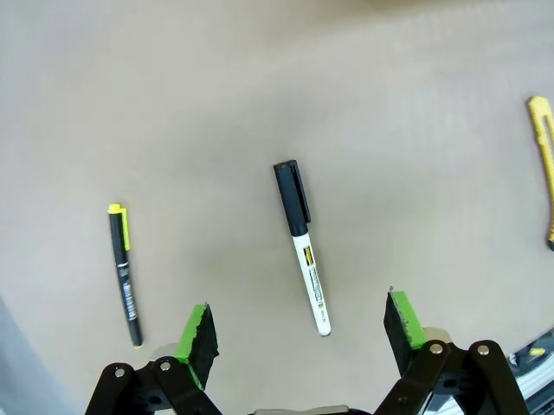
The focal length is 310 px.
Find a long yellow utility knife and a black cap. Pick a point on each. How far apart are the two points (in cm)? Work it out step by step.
Long yellow utility knife: at (539, 105), depth ≈ 18.2 cm
Black cap: at (287, 173), depth ≈ 20.3 cm
Gap across the image ≈ 21.9 cm
Depth gap = 20.3 - 18.2 = 2.1 cm
Total distance = √(gap across the image² + depth gap²) = √(21.9² + 2.1²) = 22.0 cm
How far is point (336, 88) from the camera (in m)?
0.196
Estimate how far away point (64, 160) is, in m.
0.211
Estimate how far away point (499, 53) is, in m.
0.179
